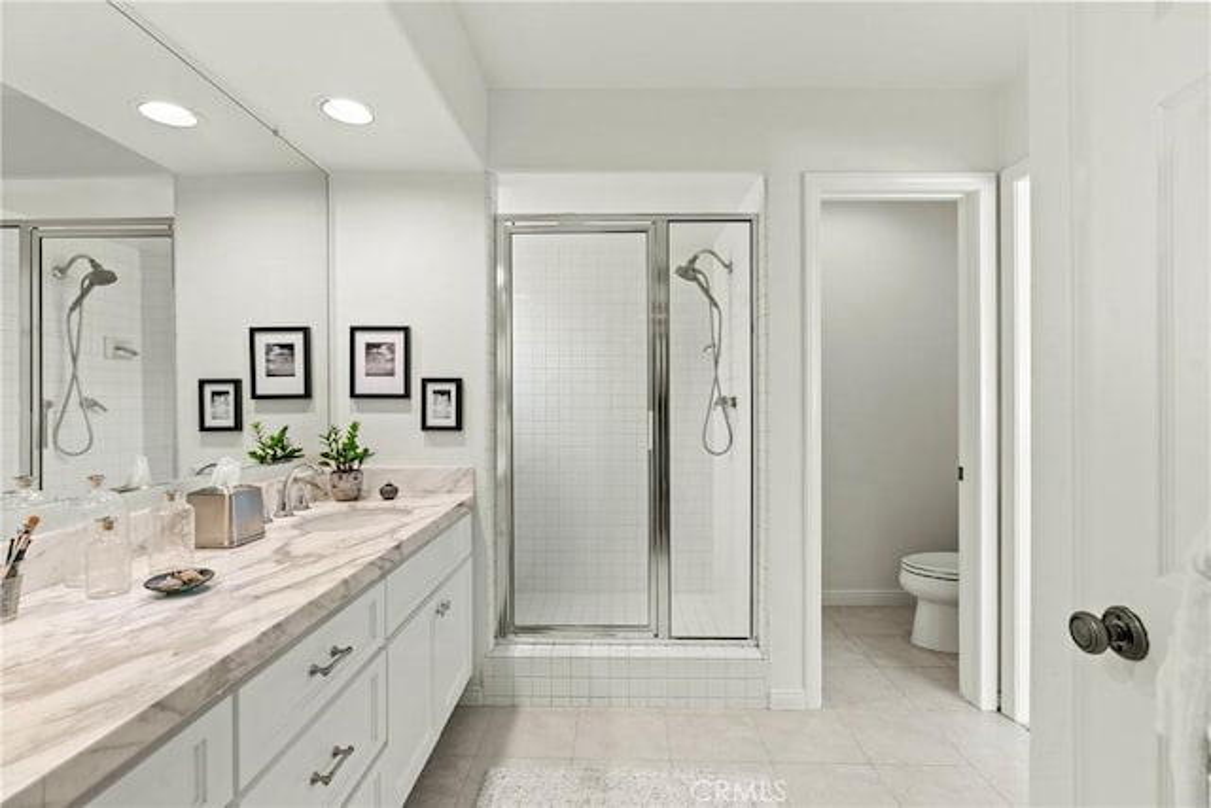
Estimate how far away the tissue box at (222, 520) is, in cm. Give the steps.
Opposite edges: (187, 501), (264, 501)
Real size ~ 20.6 cm
Size in the image = 264 - 187 = 77 px
Focal length ~ 650 px
Distance from the camera = focal length * real size / size in the image = 650 * 20.6 / 77 = 173.9 cm
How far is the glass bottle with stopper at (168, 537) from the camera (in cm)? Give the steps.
Opposite edges: (171, 489), (171, 571)
Real size ~ 19.5 cm
Size in the image = 571 - 489 = 82 px
Distance from the camera = focal length * real size / size in the image = 650 * 19.5 / 82 = 154.6 cm
